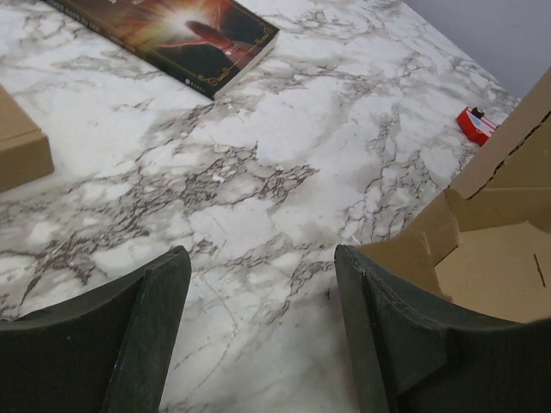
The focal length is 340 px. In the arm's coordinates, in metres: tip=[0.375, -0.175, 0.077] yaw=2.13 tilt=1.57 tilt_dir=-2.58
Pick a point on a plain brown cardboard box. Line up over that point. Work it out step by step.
Plain brown cardboard box: pixel (26, 157)
Spot straight below the gripper: (230, 308)
Offset right in the image ≈ -0.123 m
Offset up in the image ≈ 0.057 m
Image right, in the arm's axes = (cos(yaw), sin(yaw)) = (cos(2.13), sin(2.13)) = (-0.531, 0.848)
Image up, in the arm's axes = (-sin(yaw), cos(yaw)) = (-0.848, -0.531)
Move = offset right · image right + offset up · image up = -0.123 · (-0.531, 0.848) + 0.057 · (-0.848, -0.531) = (0.017, -0.135) m
Target = tip + move = (0.375, -0.175) + (0.017, -0.135) = (0.392, -0.310) m
Distance to move = √(0.017² + (-0.135)²) = 0.136 m
Lined up to begin with (within 0.02 m)? 0.136 ≥ 0.02, so no
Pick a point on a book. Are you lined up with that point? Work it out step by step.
Book: pixel (203, 42)
Spot straight below the gripper: (230, 308)
Offset right in the image ≈ -0.054 m
Offset up in the image ≈ 0.251 m
Image right, in the arm's axes = (cos(yaw), sin(yaw)) = (cos(2.13), sin(2.13)) = (-0.531, 0.848)
Image up, in the arm's axes = (-sin(yaw), cos(yaw)) = (-0.848, -0.531)
Move = offset right · image right + offset up · image up = -0.054 · (-0.531, 0.848) + 0.251 · (-0.848, -0.531) = (-0.184, -0.179) m
Target = tip + move = (0.375, -0.175) + (-0.184, -0.179) = (0.191, -0.354) m
Distance to move = √((-0.184)² + (-0.179)²) = 0.257 m
Lined up (within 0.02 m)? 0.257 ≥ 0.02, so no
